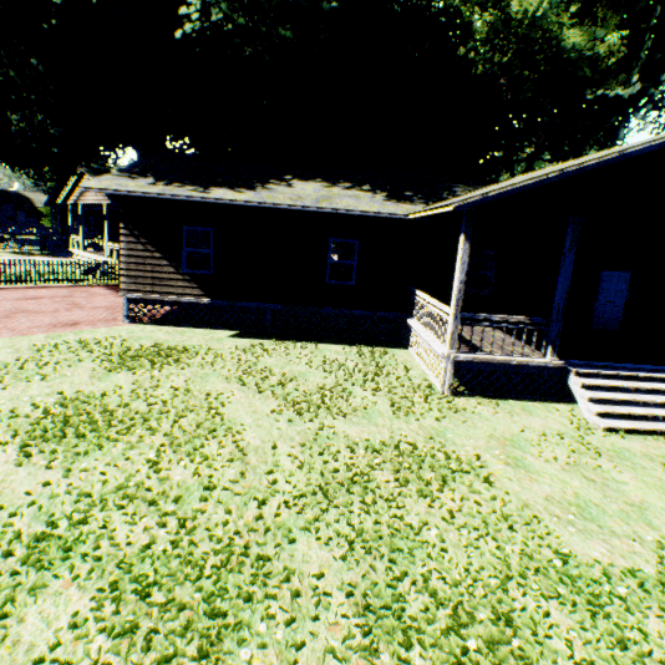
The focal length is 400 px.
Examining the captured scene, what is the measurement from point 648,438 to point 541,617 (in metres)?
6.14

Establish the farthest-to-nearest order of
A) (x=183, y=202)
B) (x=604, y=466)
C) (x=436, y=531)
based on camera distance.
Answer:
(x=183, y=202)
(x=604, y=466)
(x=436, y=531)

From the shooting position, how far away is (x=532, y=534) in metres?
5.32

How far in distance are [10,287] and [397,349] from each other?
1860 centimetres

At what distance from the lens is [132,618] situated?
12.7ft

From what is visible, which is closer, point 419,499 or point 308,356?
point 419,499

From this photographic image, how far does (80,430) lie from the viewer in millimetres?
6862

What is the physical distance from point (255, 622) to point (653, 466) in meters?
7.33

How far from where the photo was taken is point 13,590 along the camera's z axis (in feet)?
13.2

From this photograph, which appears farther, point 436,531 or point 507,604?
point 436,531

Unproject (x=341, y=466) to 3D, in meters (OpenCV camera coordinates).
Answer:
(0.15, 2.13, 6.55)

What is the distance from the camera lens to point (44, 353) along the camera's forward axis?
34.7ft

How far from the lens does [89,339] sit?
12.1 meters

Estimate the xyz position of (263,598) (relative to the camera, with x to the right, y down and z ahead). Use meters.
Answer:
(-0.68, 2.59, 4.09)

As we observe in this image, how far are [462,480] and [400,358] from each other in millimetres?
6580

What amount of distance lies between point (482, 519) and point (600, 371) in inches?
240

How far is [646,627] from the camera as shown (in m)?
4.15

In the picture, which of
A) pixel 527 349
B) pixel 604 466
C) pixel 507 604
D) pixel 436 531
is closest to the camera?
pixel 507 604

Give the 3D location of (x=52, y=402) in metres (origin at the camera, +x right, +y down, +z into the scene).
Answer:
(-5.43, 1.34, 7.90)

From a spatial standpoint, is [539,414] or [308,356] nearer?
[539,414]

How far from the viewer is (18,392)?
8.12 metres

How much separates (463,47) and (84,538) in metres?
31.2

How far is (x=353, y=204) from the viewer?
12681mm
